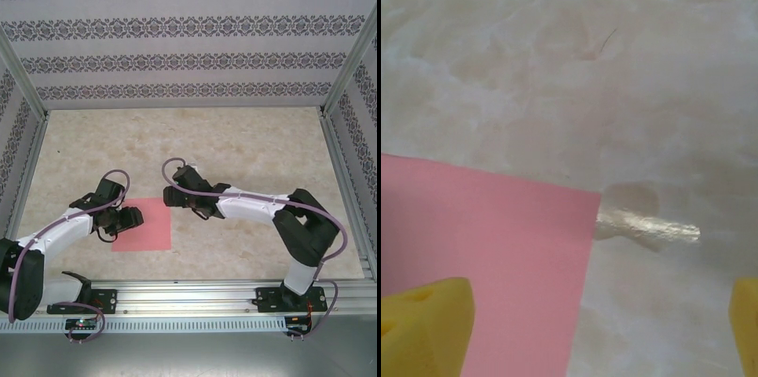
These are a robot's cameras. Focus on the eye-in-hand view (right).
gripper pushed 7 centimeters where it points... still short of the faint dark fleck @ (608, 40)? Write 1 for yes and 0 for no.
1

